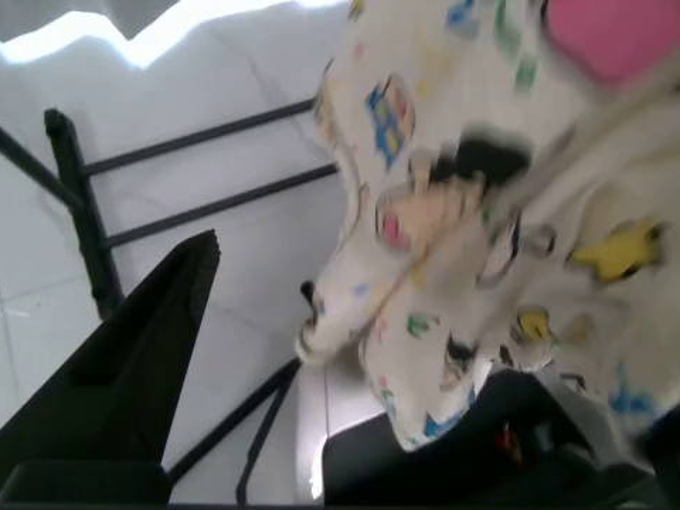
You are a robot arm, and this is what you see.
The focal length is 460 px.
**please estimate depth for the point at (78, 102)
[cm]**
About 86.5 cm

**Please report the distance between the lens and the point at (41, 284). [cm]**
About 76.6 cm

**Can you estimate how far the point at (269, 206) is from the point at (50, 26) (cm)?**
About 54.8 cm

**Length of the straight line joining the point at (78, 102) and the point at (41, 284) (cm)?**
About 34.4 cm

